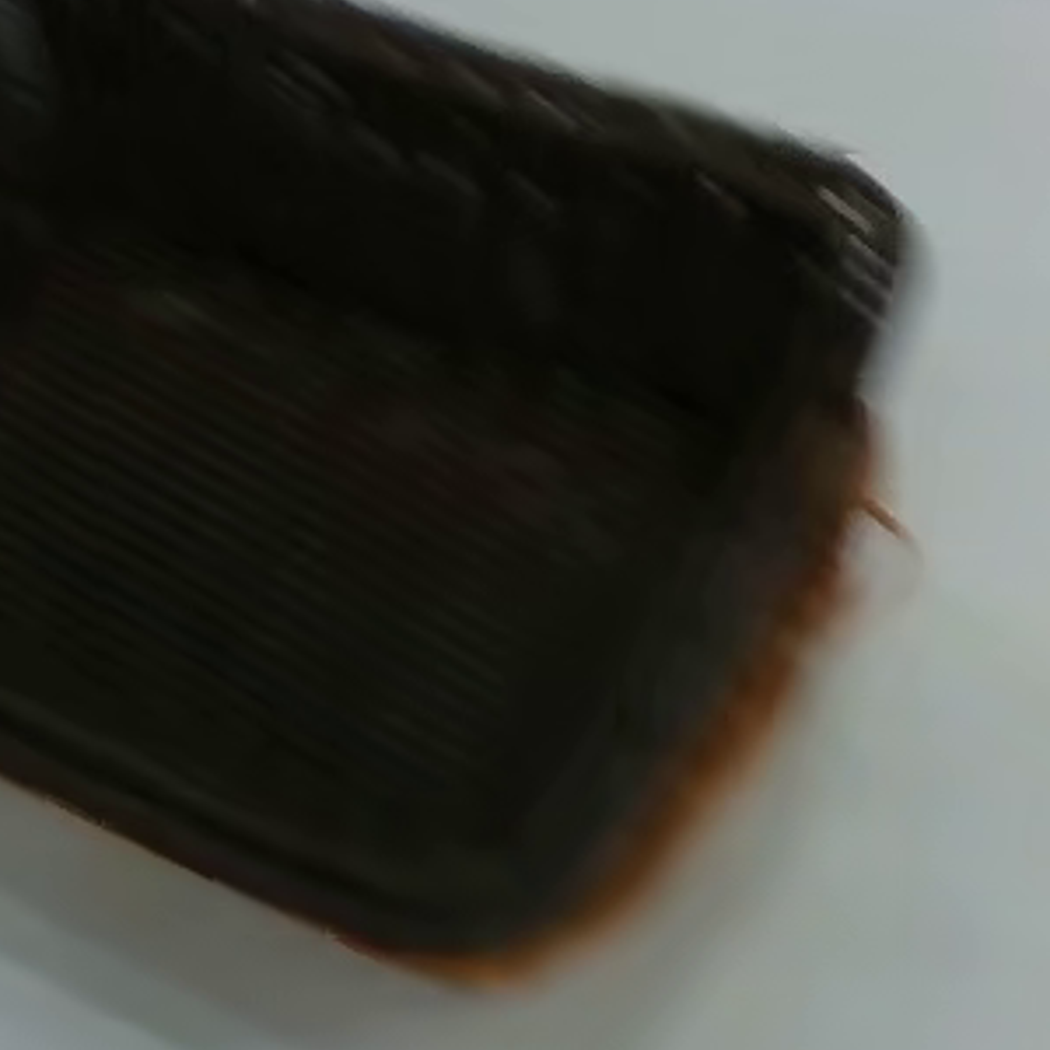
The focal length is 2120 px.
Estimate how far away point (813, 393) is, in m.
0.471
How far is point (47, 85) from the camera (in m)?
0.635
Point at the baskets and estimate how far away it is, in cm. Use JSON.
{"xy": [225, 495], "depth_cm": 63.4}
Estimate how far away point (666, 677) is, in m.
0.455
